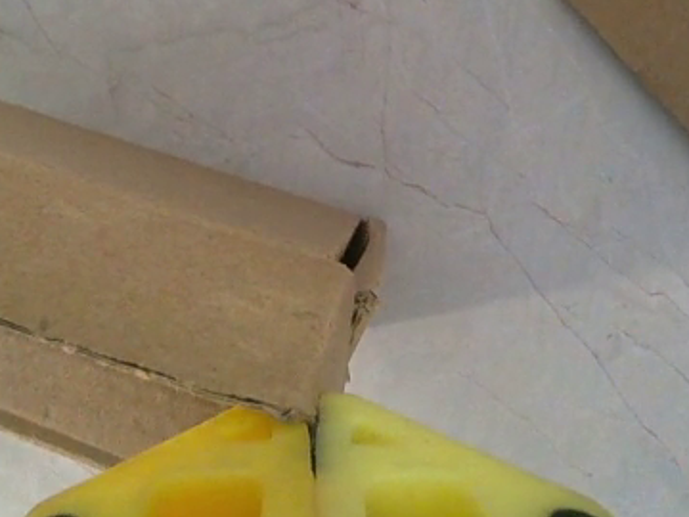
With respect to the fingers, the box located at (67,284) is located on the left.
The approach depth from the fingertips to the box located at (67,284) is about 14 mm.
